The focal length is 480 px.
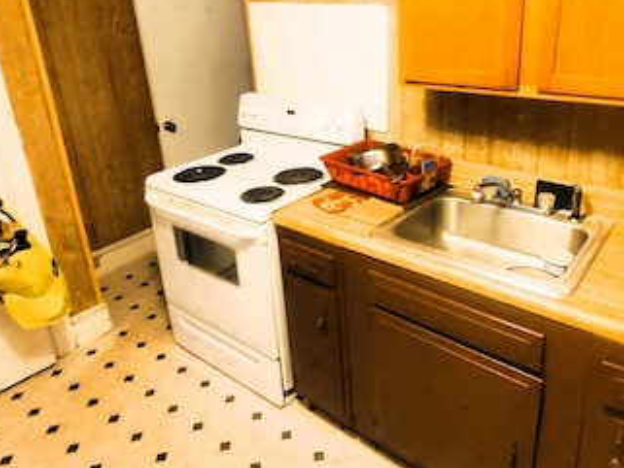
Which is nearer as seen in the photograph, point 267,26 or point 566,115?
point 566,115

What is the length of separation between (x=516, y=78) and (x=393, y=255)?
68 centimetres

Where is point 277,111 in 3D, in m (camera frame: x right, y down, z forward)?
(-0.17, -0.66, 2.49)

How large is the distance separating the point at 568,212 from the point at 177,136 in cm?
247

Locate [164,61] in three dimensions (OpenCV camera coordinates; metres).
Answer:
(-0.91, -1.11, 3.03)

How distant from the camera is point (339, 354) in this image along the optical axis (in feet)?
6.33

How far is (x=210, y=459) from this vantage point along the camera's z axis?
215 centimetres

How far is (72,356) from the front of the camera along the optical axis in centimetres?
280

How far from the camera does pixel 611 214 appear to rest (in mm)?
1576

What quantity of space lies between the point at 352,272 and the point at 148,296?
1.89 metres

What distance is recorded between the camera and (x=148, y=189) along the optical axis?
2.30 metres

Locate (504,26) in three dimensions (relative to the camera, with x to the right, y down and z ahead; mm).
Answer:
(591, -638, 1330)

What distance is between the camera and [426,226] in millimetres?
1850

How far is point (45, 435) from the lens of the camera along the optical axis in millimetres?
2373

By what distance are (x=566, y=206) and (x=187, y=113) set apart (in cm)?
248

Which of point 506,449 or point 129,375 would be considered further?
point 129,375

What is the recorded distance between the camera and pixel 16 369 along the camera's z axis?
265 cm

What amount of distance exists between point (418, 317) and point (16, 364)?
204 centimetres

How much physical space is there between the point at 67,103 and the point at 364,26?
1.95 meters

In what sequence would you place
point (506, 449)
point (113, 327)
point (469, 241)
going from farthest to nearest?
point (113, 327) → point (469, 241) → point (506, 449)

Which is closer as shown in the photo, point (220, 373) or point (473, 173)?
point (473, 173)

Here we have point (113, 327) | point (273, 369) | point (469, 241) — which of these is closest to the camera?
point (469, 241)

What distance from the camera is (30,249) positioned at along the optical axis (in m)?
2.34
